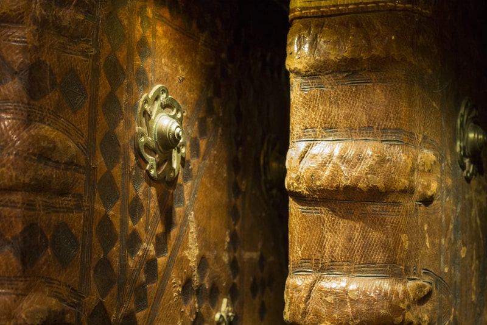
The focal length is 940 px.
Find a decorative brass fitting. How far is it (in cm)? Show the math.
Position in the image: (160, 133)
Endpoints: (156, 86), (166, 180)
Apparent size = √((166 − 156)² + (180 − 86)²) = 95 px
True size ≈ 5.4 cm
Depth = focal length × true size / apparent size = 940 × 5.4 / 95 = 53.4 cm
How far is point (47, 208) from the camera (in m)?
0.47
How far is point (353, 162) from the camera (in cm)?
49.2
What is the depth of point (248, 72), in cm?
66.2
